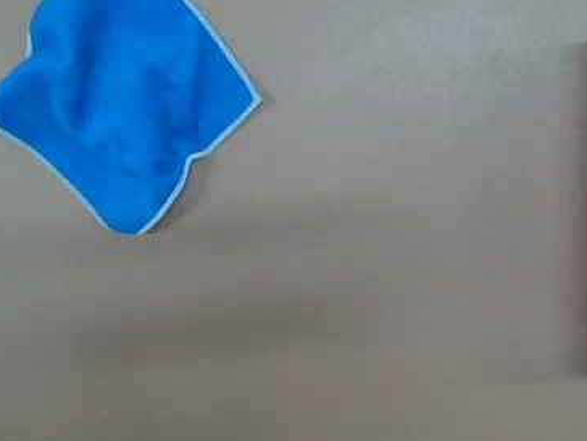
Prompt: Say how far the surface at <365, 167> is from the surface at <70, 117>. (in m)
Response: The distance is about 0.285m.

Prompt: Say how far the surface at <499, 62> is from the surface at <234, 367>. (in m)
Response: The distance is about 0.403m.

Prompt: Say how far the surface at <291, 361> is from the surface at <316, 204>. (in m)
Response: The distance is about 0.167m.

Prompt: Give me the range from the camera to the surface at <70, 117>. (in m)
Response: Looks like 0.610m.

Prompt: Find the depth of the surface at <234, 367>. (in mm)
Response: Somewhere near 656mm.

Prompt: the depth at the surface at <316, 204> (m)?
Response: Somewhere near 0.621m.

